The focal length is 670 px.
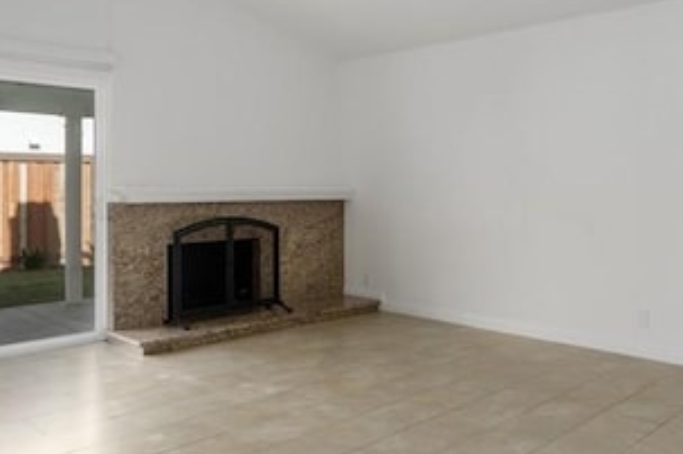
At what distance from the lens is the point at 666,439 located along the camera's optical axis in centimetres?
317

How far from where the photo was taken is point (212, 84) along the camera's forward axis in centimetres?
616

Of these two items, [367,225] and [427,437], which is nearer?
[427,437]

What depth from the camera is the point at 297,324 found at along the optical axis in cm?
604

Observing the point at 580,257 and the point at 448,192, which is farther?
the point at 448,192

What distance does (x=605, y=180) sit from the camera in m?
4.81

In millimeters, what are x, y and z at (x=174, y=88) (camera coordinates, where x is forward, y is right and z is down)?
(5937, -1424, -1211)

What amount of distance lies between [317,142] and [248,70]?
41.9 inches

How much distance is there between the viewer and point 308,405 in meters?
3.89

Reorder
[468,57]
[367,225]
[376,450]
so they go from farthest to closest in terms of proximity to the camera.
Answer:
[367,225], [468,57], [376,450]

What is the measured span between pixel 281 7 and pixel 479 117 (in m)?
2.06

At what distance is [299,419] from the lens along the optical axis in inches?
145

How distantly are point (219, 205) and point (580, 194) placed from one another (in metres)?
3.14

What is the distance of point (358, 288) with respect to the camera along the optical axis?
7009 mm

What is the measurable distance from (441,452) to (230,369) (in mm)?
1984

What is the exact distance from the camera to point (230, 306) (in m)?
6.06

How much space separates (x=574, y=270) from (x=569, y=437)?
6.70 feet

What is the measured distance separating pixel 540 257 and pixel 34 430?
3.65 meters

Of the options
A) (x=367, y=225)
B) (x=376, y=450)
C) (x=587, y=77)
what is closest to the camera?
(x=376, y=450)

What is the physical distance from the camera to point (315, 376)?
14.7 ft

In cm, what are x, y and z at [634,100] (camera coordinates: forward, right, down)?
(460, 214, -92)

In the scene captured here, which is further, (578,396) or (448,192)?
(448,192)

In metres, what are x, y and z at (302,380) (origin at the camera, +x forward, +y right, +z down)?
(4.38, -0.23, 0.98)
